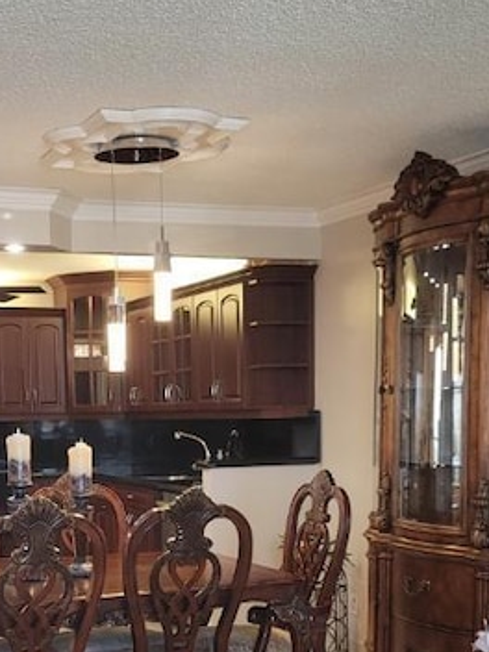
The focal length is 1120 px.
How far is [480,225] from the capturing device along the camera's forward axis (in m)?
4.45

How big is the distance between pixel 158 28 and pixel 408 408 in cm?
217

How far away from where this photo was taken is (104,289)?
330 inches

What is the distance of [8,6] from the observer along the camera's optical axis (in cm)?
311

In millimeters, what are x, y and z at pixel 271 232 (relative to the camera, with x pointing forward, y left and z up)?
(6367, -143, 505)

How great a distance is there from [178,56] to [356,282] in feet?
8.83

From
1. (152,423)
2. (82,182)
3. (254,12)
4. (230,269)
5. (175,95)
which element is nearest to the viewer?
(254,12)

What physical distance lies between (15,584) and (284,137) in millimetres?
2195

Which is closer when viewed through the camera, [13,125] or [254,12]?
[254,12]

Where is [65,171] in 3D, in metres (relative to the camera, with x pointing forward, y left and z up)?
(5.16, 0.81, 0.69)

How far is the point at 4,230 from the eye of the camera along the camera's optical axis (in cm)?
559

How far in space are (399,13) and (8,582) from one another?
2016mm

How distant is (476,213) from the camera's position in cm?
448

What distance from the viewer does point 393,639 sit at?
15.6 ft

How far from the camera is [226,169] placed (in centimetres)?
524

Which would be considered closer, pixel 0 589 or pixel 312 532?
pixel 0 589

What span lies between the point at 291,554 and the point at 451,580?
653 millimetres

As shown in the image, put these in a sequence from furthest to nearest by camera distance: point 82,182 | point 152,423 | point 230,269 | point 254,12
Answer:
point 152,423 > point 230,269 > point 82,182 > point 254,12

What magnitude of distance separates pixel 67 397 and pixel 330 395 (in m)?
3.00

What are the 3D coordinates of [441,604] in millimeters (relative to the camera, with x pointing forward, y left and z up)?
(4480, -805, -1133)

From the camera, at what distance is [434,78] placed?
3953 mm

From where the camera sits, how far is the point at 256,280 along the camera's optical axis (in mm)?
6537

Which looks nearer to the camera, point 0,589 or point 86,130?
point 0,589
